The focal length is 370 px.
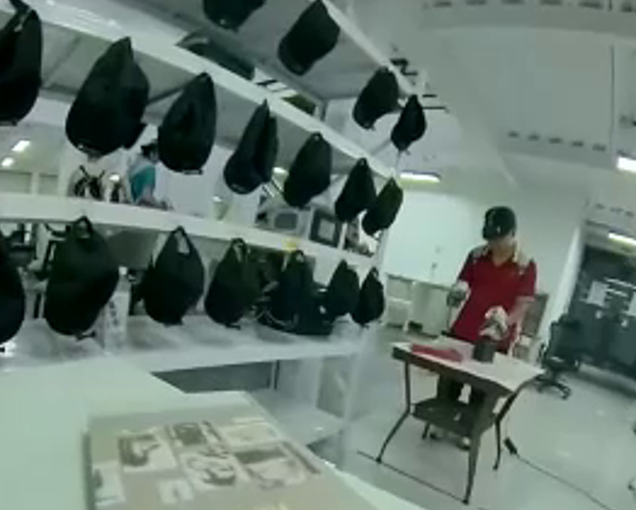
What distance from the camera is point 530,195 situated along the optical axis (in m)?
4.39

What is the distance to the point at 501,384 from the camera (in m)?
1.31

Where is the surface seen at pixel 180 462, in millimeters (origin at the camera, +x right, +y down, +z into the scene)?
(-113, 146, 250)

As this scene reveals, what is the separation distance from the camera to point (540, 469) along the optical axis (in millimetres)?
1737

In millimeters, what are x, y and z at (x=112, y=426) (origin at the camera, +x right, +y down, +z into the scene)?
(-190, 133, 297)

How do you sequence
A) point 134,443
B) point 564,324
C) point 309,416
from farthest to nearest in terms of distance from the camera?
point 564,324 → point 309,416 → point 134,443

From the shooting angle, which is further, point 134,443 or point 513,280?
point 513,280

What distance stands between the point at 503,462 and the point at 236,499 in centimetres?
230.7

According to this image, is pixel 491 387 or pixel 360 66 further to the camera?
pixel 360 66

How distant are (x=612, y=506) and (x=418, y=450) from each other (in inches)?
50.87

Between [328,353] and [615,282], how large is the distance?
4.38 metres

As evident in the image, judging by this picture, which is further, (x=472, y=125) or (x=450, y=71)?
(x=472, y=125)

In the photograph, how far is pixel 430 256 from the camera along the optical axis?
497.1cm

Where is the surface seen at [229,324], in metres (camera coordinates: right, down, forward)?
(-0.293, 0.213, 1.224)

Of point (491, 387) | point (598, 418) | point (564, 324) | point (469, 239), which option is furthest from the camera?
point (469, 239)

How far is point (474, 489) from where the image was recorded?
1.51 meters

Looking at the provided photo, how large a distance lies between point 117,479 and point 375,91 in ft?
5.18

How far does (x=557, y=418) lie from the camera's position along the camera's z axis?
271.7 centimetres

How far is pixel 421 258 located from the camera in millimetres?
5040

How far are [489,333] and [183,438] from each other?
5.751ft

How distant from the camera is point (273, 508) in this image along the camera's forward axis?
203 mm

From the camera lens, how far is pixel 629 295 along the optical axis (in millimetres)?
3736

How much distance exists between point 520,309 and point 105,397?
2.06 meters
